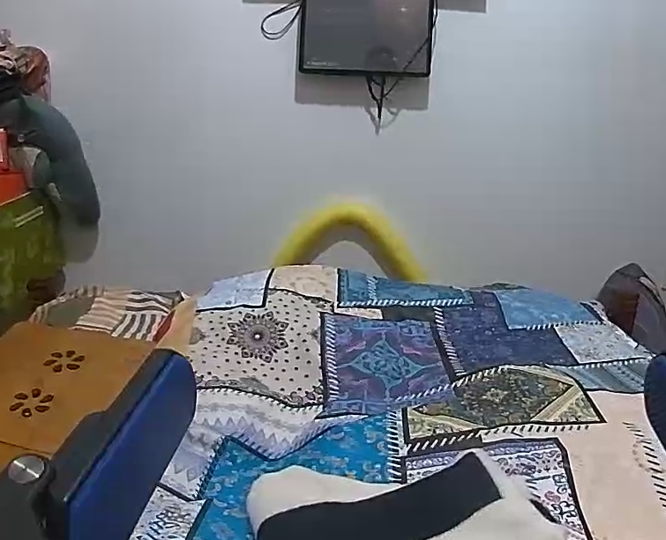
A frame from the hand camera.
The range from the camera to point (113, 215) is 1.741 metres.
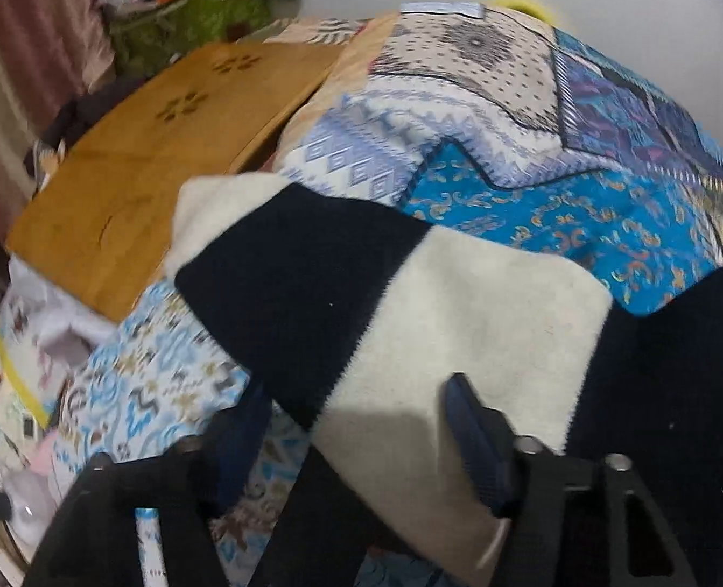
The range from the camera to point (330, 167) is 0.211 metres.
